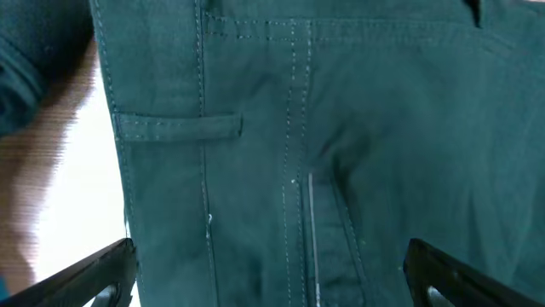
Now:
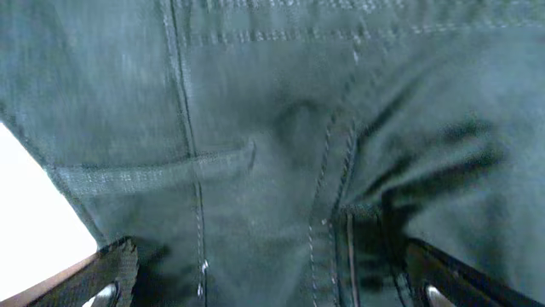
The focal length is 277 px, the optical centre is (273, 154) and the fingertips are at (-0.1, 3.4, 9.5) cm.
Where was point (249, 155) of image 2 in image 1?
[239, 121]
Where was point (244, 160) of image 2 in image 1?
[236, 125]
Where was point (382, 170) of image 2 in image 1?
[328, 137]
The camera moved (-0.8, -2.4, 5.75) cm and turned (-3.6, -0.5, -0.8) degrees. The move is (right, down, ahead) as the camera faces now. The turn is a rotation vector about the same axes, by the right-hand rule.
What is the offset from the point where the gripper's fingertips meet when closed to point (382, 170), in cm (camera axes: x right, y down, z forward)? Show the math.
In image 1: (328, 137)
Lens distortion: small
Corrected for the turn = (328, 137) rotated by (3.6, 0.5, 0.8) degrees = (331, 120)
Parallax in x = 331 − 382 = -51 px
Pixels from centre = 331 − 273 = 58 px
Depth = (focal length × move right − pixels from centre × move ahead) ÷ parallax = (277 × (-0.8) − 58 × 5.75) ÷ (-51) = (-221.6 − 333.5) ÷ (-51) = -555.1 ÷ (-51) = 10.9 cm
Right of the camera = (x − centre x) × depth ÷ focal length = (382 − 273) × 10.9 ÷ 277 = 4.3 cm
Down from the camera = (y − centre y) × depth ÷ focal length = (170 − 154) × 10.9 ÷ 277 = 0.6 cm
Offset = (right, down, depth) − fingertips = (4.3, 0.6, 10.9) − (-0.1, 3.4, 9.5) = (4.4, -2.8, 1.4) cm
Is that point where the fingertips would close? no
